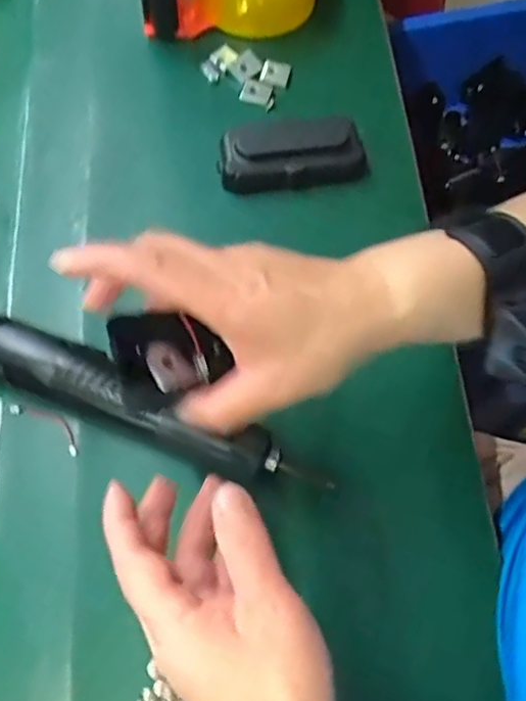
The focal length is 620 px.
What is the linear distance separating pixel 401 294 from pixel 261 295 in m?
0.068

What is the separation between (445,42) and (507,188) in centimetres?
23.0

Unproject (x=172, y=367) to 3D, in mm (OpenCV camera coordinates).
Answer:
(-43, 8, 297)

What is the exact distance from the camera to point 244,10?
1.642 ft

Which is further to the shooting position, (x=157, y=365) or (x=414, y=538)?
(x=414, y=538)

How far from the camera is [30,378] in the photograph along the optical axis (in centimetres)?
37.0

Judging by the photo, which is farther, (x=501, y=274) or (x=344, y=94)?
(x=344, y=94)

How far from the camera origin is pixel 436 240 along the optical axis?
0.970 feet

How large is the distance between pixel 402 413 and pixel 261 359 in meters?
0.131

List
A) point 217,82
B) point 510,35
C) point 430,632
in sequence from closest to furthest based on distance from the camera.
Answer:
point 430,632 < point 217,82 < point 510,35

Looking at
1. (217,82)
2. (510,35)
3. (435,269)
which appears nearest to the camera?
(435,269)

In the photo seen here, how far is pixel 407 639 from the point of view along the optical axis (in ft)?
1.166

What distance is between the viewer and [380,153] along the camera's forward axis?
56.2 cm

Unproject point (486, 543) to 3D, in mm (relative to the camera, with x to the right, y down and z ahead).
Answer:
(130, 112, 365)

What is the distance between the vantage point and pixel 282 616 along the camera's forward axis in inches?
9.60

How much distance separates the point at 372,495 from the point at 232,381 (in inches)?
5.67

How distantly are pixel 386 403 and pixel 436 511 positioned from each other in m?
0.071

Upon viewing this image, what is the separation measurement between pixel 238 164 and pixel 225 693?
0.336m

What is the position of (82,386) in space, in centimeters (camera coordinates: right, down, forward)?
(-10.7, 2.1, 37.0)

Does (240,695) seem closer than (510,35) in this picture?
Yes

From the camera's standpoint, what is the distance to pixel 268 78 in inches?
19.15

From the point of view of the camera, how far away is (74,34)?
56.5 centimetres

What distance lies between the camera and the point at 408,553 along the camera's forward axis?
0.367m
